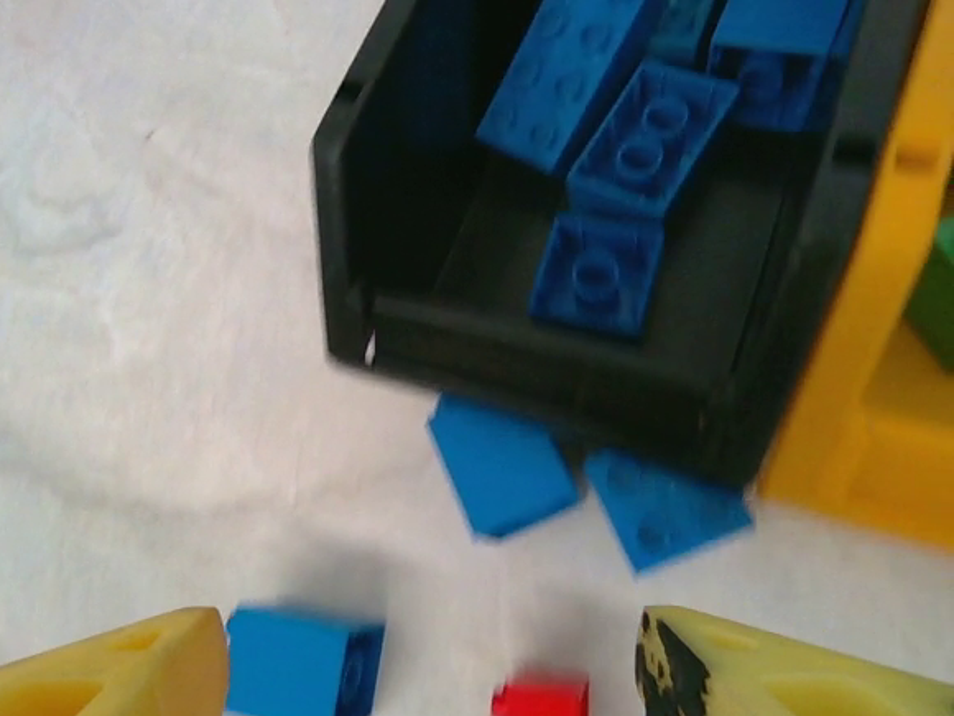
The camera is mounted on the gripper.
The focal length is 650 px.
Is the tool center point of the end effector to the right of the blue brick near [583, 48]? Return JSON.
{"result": false}
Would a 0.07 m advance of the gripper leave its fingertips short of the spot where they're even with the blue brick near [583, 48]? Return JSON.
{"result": true}
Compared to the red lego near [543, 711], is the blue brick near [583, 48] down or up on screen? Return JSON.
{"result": "up"}
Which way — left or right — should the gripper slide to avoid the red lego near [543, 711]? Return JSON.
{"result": "left"}
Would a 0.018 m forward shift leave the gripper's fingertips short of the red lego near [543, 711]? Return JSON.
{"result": true}
